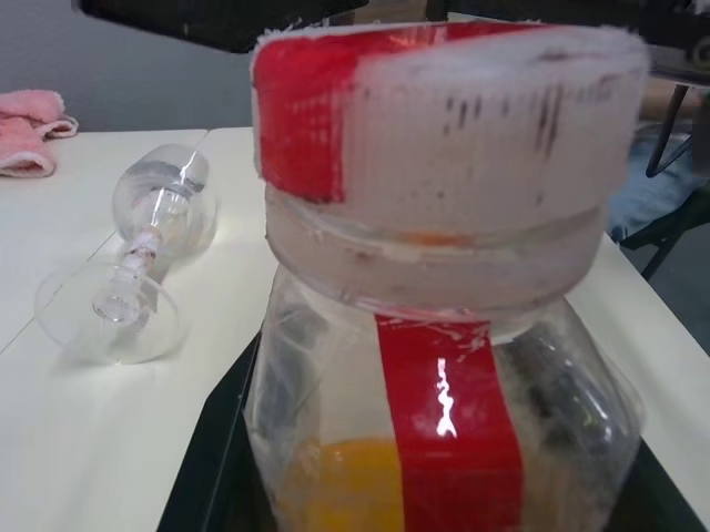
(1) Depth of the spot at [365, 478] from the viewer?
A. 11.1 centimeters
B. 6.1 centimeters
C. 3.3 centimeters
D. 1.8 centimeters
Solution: B
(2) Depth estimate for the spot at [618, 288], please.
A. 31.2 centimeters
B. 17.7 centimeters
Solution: A
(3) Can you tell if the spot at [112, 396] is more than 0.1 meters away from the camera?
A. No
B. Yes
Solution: B
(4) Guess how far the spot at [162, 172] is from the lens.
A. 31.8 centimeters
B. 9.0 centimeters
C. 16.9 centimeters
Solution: A
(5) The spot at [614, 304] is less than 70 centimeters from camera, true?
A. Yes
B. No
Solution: A
